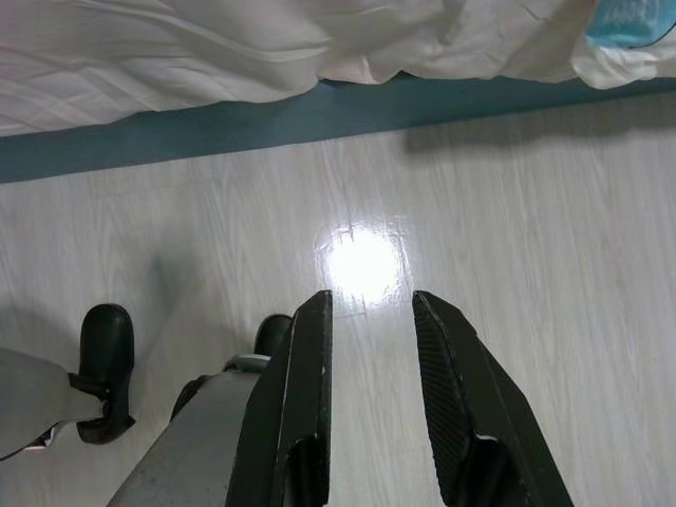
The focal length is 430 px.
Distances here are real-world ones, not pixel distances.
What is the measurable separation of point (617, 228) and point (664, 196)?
0.107 m

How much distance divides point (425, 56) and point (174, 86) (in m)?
0.227

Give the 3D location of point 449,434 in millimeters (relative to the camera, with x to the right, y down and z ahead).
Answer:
(21, 35, 77)

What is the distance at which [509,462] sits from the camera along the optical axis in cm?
6.6

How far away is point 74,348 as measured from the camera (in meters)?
0.605

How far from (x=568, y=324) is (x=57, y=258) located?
2.595 ft

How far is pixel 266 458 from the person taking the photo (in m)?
0.065

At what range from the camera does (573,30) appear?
14.50 inches

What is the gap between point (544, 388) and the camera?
0.671 m

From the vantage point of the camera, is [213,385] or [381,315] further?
[381,315]

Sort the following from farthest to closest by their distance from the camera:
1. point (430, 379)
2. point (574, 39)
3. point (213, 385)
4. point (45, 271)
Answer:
point (45, 271) → point (574, 39) → point (213, 385) → point (430, 379)

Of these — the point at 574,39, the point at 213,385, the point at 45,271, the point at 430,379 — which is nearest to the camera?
the point at 430,379

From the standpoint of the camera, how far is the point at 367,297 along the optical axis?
64.8cm

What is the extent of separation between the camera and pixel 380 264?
65.1cm

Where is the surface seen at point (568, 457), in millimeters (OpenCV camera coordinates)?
(370, 338, 671)

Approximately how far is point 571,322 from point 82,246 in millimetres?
765

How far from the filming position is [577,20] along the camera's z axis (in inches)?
14.01

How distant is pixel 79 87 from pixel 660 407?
0.918m

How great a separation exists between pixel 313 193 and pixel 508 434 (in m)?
0.590

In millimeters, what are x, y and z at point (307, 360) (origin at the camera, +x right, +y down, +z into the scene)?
(-6, 22, 80)

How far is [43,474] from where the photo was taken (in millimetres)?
601

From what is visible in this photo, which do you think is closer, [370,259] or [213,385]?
[213,385]
